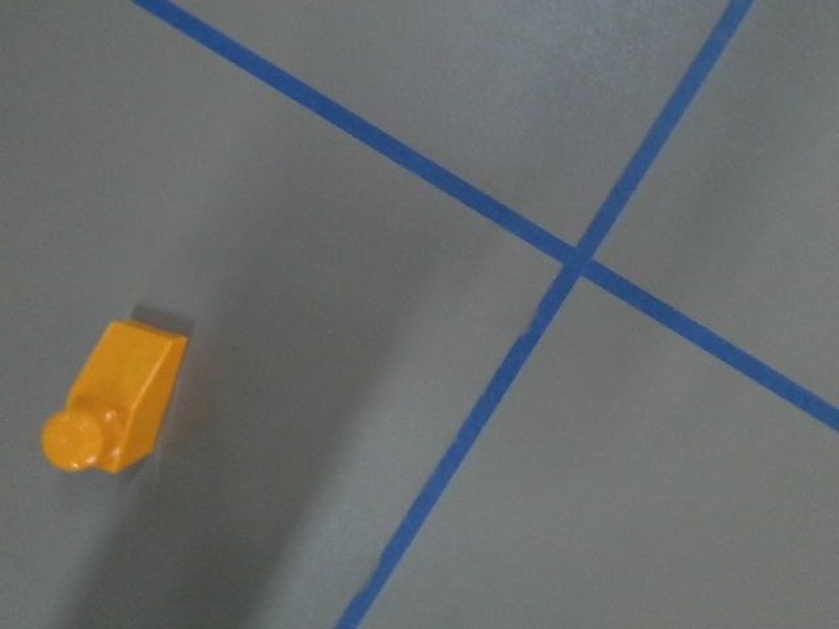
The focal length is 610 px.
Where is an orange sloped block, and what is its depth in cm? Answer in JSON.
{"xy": [106, 429], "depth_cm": 26.7}
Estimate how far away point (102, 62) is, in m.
0.306
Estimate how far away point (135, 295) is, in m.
0.313
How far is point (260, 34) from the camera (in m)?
0.305
